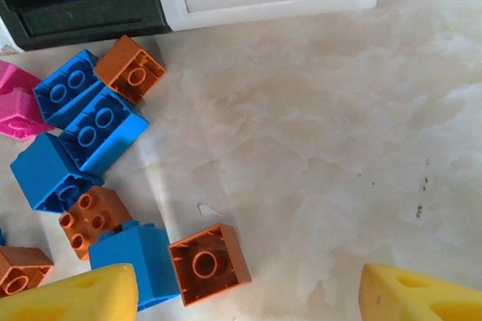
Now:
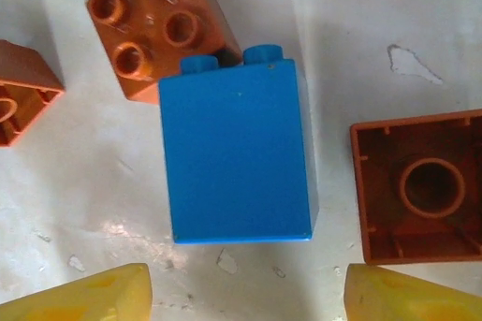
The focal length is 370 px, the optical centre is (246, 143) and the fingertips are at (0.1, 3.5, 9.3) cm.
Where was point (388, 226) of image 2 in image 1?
[192, 286]
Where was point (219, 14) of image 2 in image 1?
[120, 210]
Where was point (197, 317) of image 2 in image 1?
out of view
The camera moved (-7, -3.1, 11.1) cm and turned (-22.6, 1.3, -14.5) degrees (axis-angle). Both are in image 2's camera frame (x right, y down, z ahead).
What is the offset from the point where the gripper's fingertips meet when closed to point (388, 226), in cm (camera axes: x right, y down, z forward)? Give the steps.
Same point in image 1: (192, 286)
Lens distortion: small
With the camera's turn undone = (192, 286) rotated by (22.6, -1.3, 14.5) degrees = (173, 117)
Disparity in x = 173 - 388 = -215 px
Pixels from centre = 173 - 246 = -73 px
Depth = (focal length · move right - pixels from centre · move ahead) / disparity = (370 · (-7) - (-73) · 11.1) / (-215) = (-2590 - (-810.3)) / (-215) = -1779.7 / (-215) = 8.3 cm
Right of the camera = (x - centre x) · depth / focal length = (388 - 246) · 8.3 / 370 = 3.2 cm
Down from the camera = (y - centre y) · depth / focal length = (226 - 143) · 8.3 / 370 = 1.9 cm
Offset = (right, down, depth) - fingertips = (3.2, 1.9, 8.3) - (0.1, 3.5, 9.3) = (3.1, -1.6, -1.0) cm
Between the fingers? no
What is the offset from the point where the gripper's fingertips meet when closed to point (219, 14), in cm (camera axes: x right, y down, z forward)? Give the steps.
Same point in image 1: (120, 210)
Lens distortion: small
With the camera's turn undone = (120, 210) rotated by (22.6, -1.3, 14.5) degrees = (113, 27)
Disparity in x = 113 - 219 = -106 px
Pixels from centre = 113 - 246 = -133 px
Depth = (focal length · move right - pixels from centre · move ahead) / disparity = (370 · (-7) - (-133) · 11.1) / (-106) = (-2590 - (-1476.3)) / (-106) = -1113.7 / (-106) = 10.5 cm
Right of the camera = (x - centre x) · depth / focal length = (219 - 246) · 10.5 / 370 = -0.8 cm
Down from the camera = (y - centre y) · depth / focal length = (14 - 143) · 10.5 / 370 = -3.7 cm
Offset = (right, down, depth) - fingertips = (-0.8, -3.7, 10.5) - (0.1, 3.5, 9.3) = (-0.9, -7.2, 1.2) cm
Between the fingers? no
